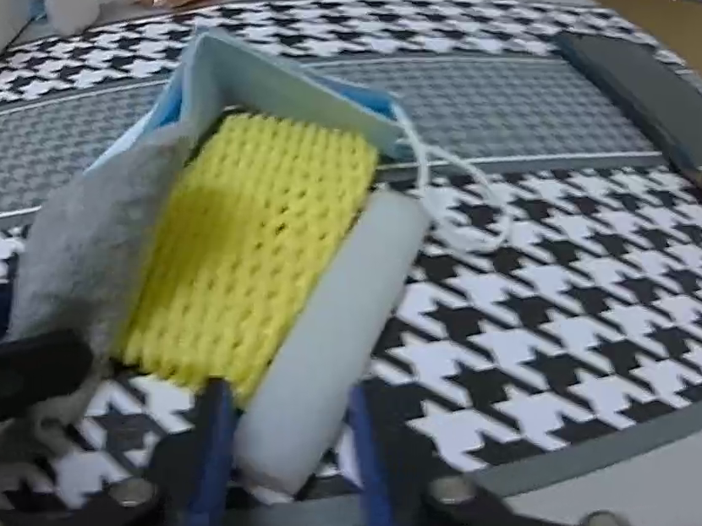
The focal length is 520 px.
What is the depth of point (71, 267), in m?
0.123
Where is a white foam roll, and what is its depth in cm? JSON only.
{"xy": [297, 410], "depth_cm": 12.1}
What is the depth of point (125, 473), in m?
0.118
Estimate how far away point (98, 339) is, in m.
0.130
